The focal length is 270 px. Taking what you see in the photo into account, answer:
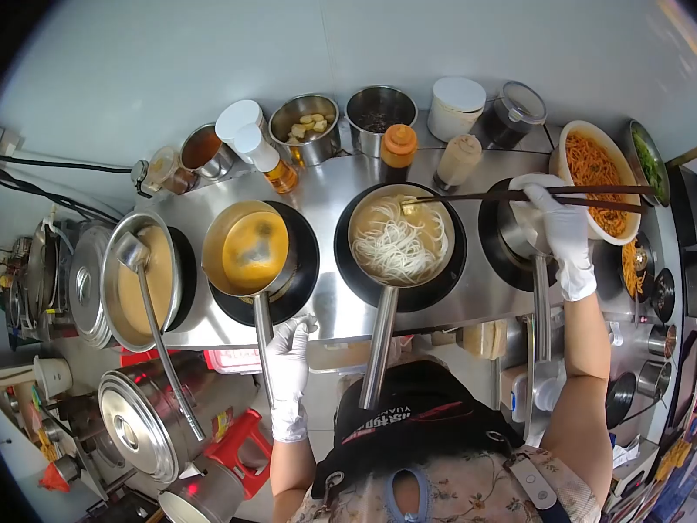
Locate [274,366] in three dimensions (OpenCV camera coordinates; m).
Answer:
(-0.104, 0.142, 0.337)

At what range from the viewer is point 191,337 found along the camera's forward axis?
226.0 cm

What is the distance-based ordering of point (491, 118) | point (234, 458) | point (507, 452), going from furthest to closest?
point (234, 458) > point (491, 118) > point (507, 452)

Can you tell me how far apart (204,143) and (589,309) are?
86.9 cm

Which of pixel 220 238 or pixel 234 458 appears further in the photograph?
pixel 234 458

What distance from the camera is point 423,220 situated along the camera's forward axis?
0.547 m

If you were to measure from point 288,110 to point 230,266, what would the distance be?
394mm

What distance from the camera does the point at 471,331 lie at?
1.065 metres

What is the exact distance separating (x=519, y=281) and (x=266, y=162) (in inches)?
25.17

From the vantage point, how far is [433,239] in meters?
0.540

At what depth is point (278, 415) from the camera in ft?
1.085

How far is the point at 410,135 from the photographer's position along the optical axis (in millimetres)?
428

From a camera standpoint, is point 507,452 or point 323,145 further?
point 323,145

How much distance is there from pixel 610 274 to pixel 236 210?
0.994 m

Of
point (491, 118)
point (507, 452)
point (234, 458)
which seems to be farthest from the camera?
point (234, 458)

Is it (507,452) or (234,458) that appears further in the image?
(234,458)

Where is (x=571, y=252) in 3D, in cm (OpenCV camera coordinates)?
(24.7, -1.4, 22.2)

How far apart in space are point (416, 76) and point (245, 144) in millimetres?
468

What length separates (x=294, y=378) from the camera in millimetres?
335

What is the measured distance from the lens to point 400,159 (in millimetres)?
478

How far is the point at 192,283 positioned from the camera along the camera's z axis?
0.586 metres

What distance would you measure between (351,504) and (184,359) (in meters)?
1.179

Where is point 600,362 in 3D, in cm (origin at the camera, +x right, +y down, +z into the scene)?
(36.0, 14.2, 23.3)
